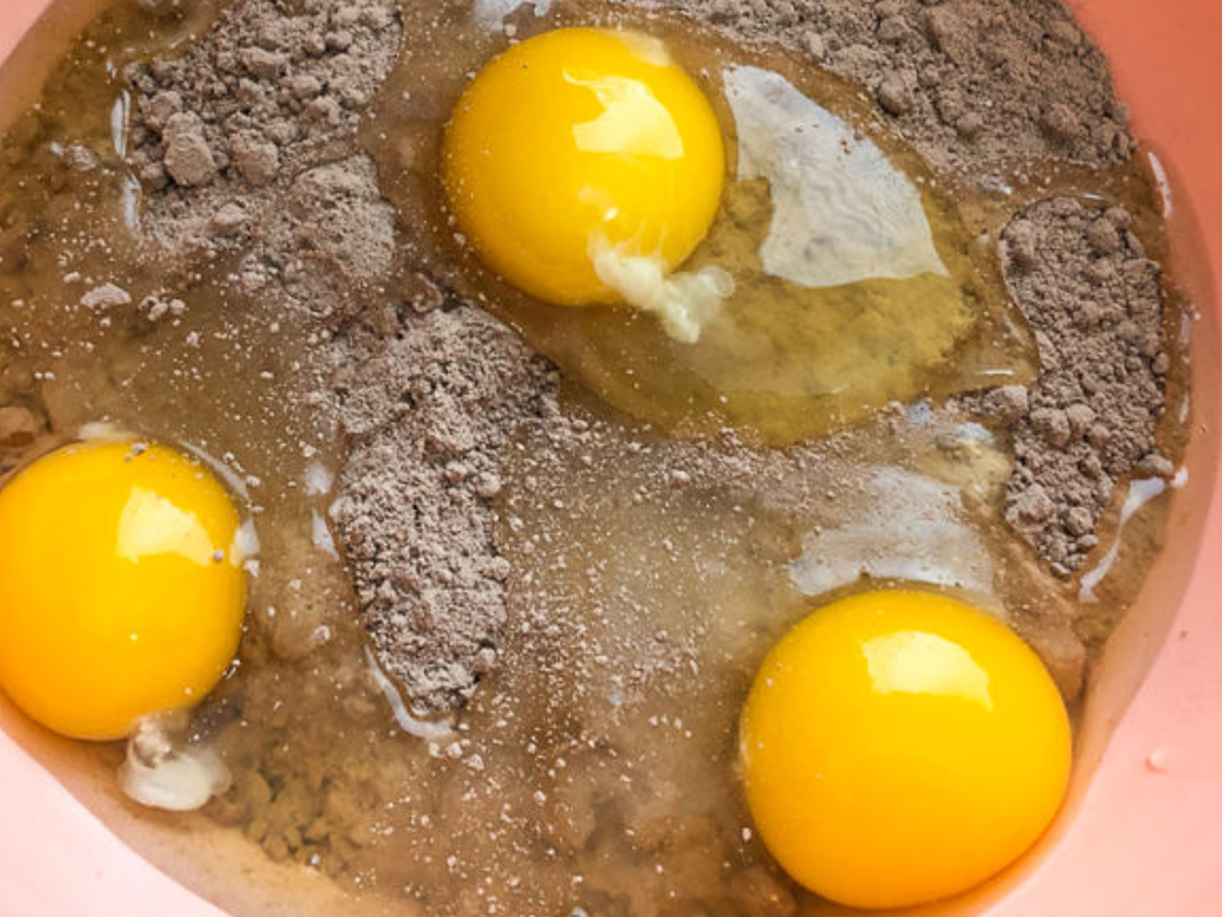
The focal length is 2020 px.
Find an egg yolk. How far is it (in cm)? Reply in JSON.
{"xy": [900, 750], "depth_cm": 22.0}
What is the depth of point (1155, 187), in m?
0.26
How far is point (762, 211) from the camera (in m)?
0.26
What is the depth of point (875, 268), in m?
0.26
